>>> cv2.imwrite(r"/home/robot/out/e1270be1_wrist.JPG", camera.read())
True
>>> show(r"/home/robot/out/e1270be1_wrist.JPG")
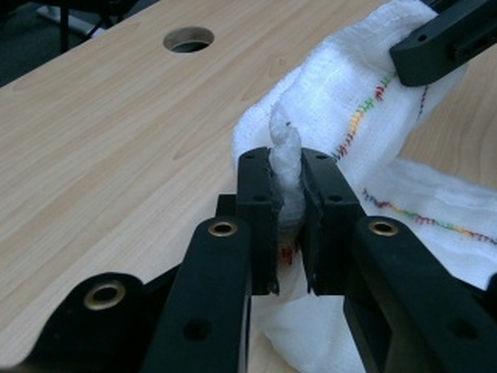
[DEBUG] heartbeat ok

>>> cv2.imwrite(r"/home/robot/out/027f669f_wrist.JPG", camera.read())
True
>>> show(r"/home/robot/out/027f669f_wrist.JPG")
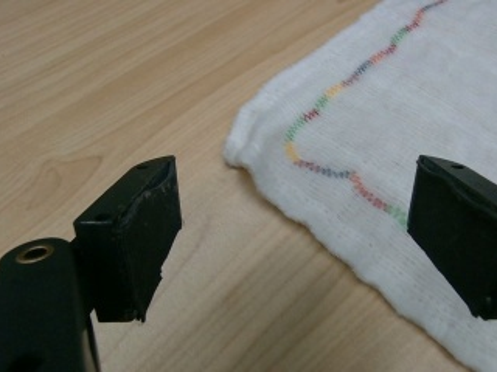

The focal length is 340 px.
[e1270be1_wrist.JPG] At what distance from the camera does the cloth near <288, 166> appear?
Estimated at 3.8 inches.
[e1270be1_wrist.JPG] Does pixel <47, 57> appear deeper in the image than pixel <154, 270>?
Yes
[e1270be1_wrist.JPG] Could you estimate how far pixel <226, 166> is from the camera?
Around 8.9 inches.
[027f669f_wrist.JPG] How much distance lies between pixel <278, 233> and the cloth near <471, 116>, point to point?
About 4.6 inches.
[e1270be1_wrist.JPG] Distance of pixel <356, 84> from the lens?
4.6 inches.
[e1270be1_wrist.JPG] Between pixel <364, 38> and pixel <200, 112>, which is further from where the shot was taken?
Looks like pixel <200, 112>.
